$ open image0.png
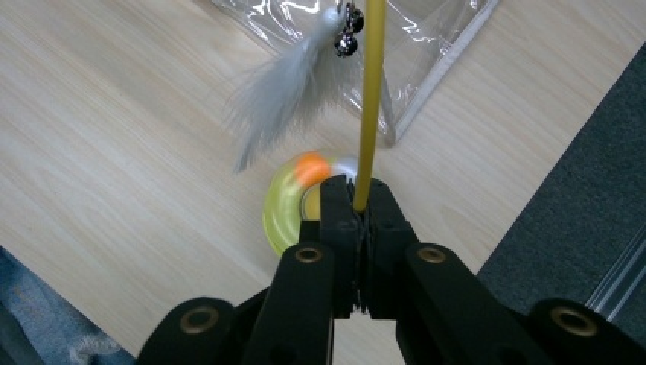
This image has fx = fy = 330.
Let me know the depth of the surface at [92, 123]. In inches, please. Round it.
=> 11 inches
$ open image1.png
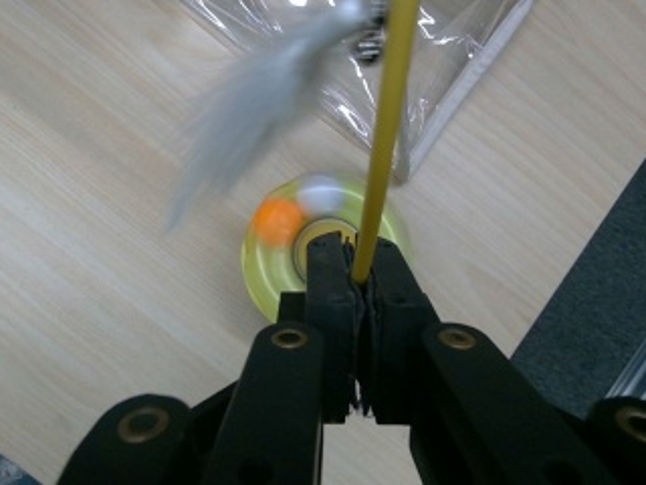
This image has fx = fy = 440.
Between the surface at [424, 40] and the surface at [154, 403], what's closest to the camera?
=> the surface at [154, 403]
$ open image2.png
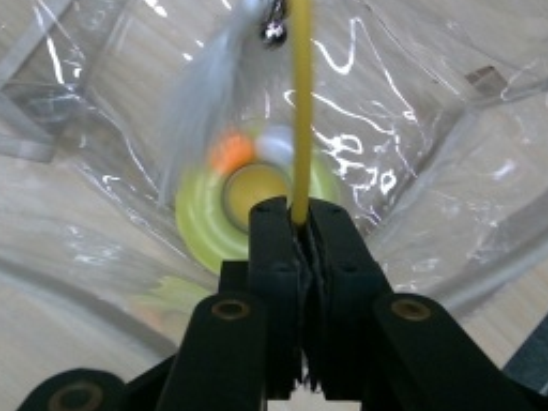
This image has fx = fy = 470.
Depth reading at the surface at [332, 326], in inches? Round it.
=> 3 inches
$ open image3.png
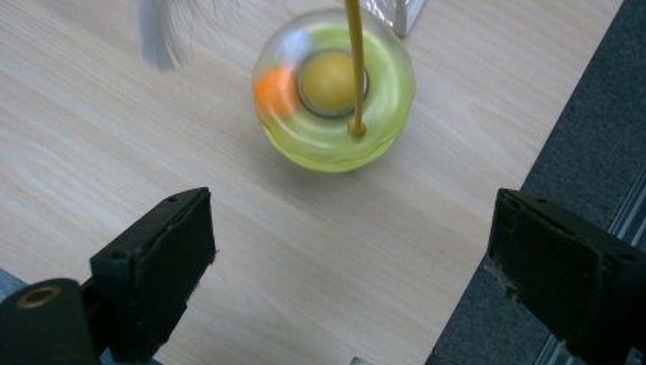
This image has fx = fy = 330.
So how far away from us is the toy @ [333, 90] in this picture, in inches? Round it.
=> 7 inches
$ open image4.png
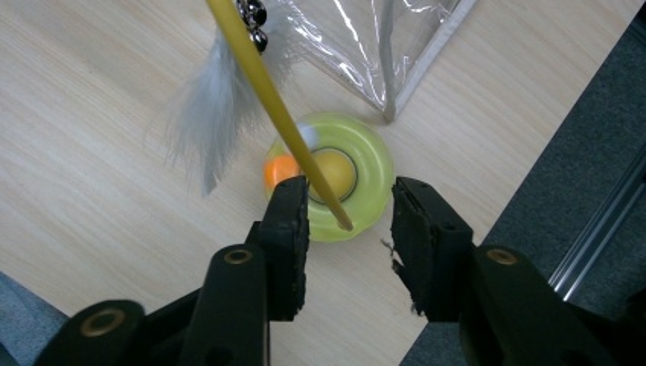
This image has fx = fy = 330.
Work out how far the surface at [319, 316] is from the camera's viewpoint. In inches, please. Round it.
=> 10 inches
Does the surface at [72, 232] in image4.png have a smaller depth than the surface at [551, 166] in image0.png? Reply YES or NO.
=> YES
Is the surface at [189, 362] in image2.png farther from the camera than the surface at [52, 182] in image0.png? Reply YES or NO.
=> NO
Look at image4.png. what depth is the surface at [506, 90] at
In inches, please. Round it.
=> 11 inches
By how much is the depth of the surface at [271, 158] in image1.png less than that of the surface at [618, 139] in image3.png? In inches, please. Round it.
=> 25 inches
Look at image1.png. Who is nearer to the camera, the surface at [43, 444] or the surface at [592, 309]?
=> the surface at [43, 444]
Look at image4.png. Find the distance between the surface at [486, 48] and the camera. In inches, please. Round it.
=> 11 inches
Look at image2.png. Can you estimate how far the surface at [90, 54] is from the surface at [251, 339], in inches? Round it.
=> 10 inches
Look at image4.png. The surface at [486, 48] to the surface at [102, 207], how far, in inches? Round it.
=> 13 inches
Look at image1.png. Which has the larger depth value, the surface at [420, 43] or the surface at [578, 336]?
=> the surface at [578, 336]
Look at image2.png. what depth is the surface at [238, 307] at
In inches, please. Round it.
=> 3 inches
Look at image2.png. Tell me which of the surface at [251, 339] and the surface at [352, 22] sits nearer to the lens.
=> the surface at [251, 339]
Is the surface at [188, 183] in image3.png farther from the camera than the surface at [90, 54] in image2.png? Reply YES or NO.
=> NO
